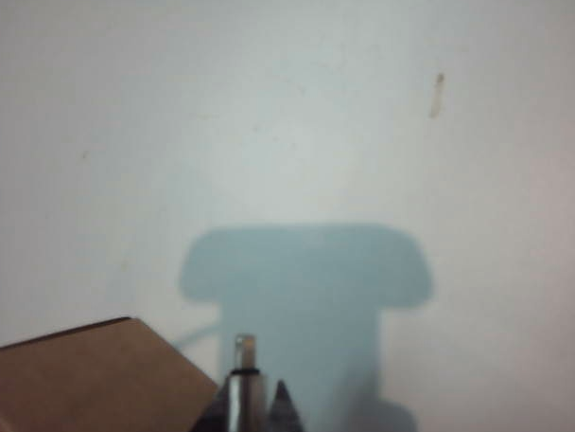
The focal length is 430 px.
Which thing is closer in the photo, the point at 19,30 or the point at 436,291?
the point at 436,291

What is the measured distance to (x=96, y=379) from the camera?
119mm

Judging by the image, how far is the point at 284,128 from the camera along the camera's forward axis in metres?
0.151

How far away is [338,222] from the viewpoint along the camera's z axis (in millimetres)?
142

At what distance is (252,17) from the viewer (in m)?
0.158

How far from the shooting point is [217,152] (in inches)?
6.27

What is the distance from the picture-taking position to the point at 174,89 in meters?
0.168

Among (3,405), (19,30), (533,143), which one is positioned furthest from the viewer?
(19,30)

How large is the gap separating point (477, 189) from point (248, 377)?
87 millimetres

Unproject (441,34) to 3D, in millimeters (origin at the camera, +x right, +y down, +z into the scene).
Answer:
(48, -56, 134)

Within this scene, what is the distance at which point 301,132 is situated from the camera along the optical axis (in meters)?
0.148

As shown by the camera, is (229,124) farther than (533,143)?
Yes

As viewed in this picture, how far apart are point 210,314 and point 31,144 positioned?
0.113 metres

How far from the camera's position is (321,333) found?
0.141m

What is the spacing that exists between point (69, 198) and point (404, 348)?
145 millimetres

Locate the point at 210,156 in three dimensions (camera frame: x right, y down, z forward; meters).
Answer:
(-0.029, -0.022, 0.160)

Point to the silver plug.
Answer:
[245,350]

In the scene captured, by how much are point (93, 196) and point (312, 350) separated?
108mm
